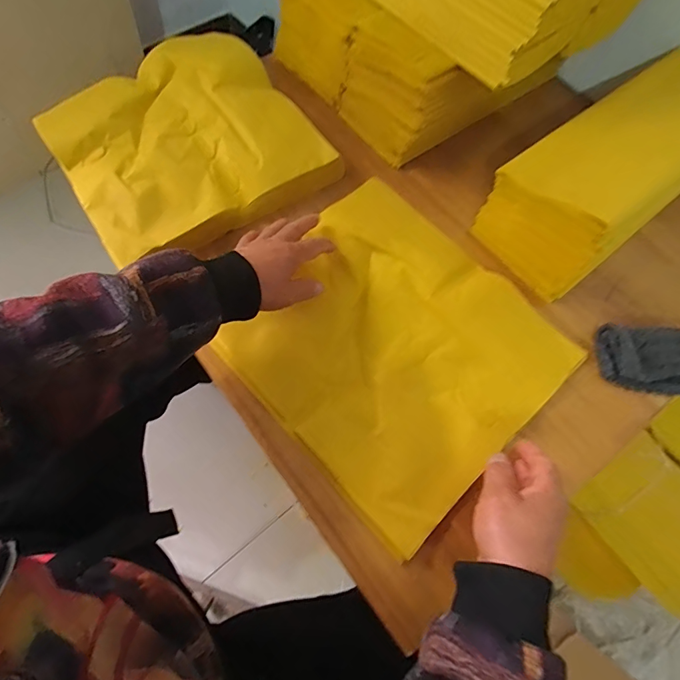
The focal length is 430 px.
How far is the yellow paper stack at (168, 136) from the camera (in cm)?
53.9
